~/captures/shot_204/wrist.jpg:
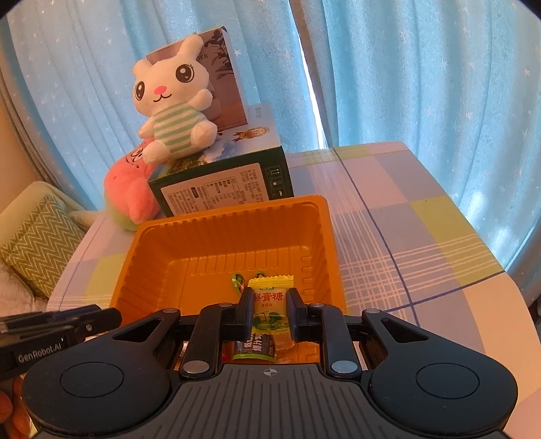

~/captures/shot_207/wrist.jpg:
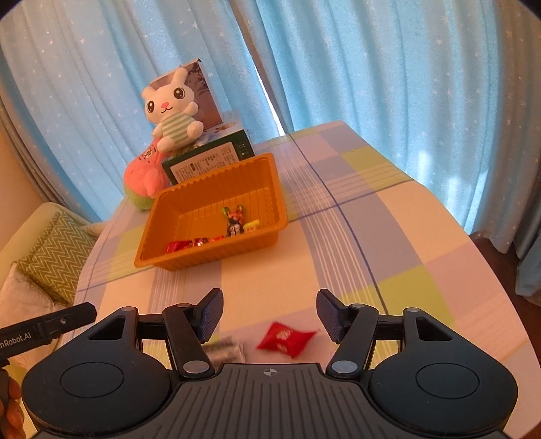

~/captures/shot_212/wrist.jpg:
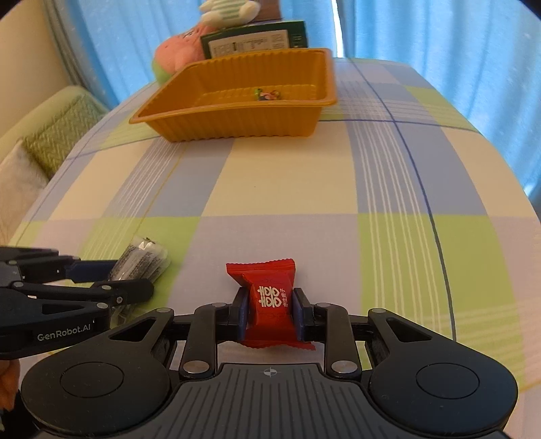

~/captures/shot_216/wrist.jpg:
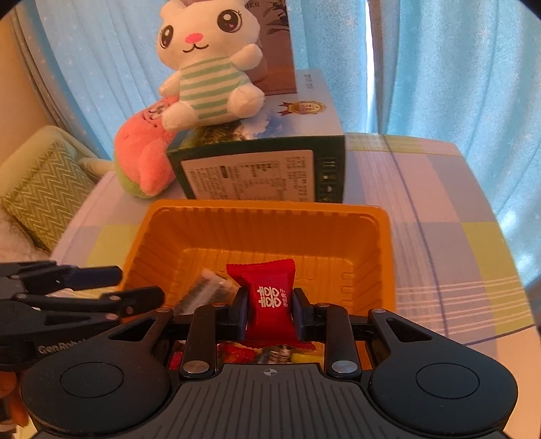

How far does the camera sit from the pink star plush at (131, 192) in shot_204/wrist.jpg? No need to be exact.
40 centimetres or so.
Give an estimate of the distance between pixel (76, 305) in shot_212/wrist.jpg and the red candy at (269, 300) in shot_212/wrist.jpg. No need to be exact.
My estimate is 11 centimetres.
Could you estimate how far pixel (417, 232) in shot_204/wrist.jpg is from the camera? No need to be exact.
I'd say 32 centimetres.
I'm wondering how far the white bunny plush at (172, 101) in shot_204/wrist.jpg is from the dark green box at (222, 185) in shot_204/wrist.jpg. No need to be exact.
It's about 14 centimetres.
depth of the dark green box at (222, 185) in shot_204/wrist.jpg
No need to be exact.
The depth is 35 centimetres.
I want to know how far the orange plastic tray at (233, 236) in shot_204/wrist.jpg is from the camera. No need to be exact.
I'd estimate 34 centimetres.
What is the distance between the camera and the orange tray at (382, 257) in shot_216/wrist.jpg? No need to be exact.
Depth: 21 centimetres.
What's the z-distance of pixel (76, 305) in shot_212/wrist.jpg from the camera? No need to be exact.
10 centimetres from the camera.
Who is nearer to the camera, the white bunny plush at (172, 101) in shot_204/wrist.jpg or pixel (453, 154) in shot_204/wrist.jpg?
The nearer one is the white bunny plush at (172, 101) in shot_204/wrist.jpg.
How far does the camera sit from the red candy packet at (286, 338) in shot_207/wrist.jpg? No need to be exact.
Its depth is about 26 centimetres.
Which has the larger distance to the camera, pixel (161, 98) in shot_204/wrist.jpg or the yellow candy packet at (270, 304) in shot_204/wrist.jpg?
Pixel (161, 98) in shot_204/wrist.jpg is the more distant one.
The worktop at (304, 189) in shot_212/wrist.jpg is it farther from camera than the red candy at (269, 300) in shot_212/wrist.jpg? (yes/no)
Yes
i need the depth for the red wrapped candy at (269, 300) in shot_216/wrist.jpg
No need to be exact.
Estimated at 13 centimetres.
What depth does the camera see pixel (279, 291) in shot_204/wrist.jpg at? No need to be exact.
It's 13 centimetres away.
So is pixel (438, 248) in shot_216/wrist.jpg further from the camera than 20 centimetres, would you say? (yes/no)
Yes
